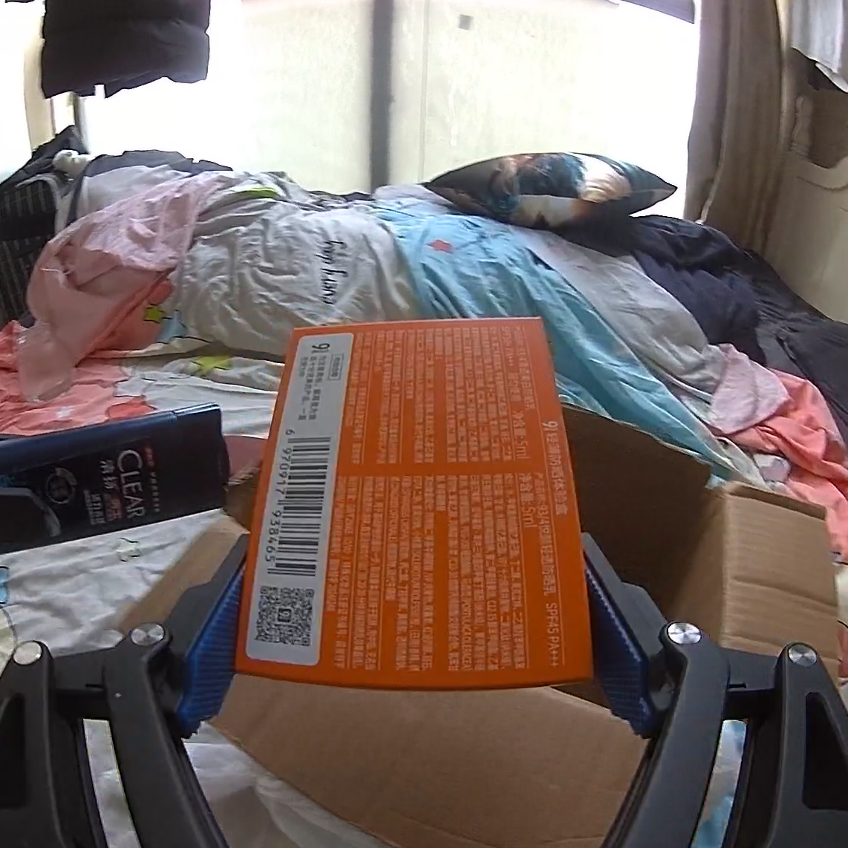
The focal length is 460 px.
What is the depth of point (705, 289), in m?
0.59
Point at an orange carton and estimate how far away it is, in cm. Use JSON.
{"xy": [414, 551], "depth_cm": 9.4}
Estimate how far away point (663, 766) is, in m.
0.04
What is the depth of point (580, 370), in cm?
54.6
